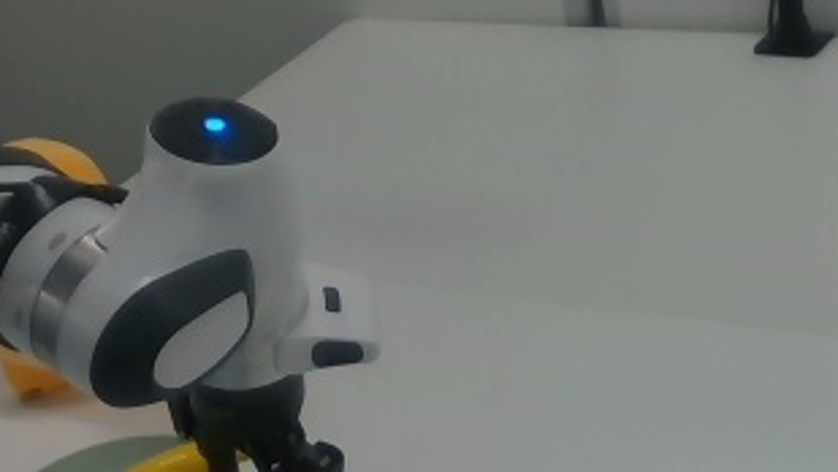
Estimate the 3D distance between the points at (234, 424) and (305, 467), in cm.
5.7
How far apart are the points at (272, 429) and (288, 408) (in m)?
0.018
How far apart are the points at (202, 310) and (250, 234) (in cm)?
5.8
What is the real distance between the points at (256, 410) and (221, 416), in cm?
2.3
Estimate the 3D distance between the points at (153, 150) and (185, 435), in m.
0.307
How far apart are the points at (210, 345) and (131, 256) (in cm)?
7.0
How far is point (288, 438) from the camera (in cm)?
109.0
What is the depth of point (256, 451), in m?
1.095
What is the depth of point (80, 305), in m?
0.876
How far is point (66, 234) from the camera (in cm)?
89.4
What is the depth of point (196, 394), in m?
1.051
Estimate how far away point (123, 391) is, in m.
0.899
